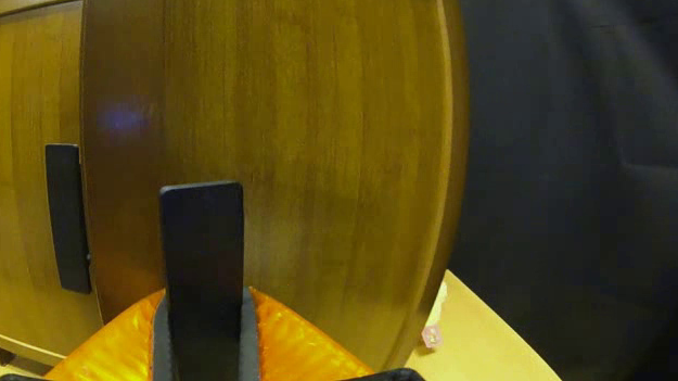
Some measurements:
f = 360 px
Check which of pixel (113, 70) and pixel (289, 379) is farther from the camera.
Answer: pixel (113, 70)
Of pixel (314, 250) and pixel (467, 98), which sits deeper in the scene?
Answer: pixel (467, 98)
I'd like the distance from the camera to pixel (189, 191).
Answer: approximately 112mm
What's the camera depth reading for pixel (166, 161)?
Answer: approximately 137mm
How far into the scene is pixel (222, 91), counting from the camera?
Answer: approximately 149mm
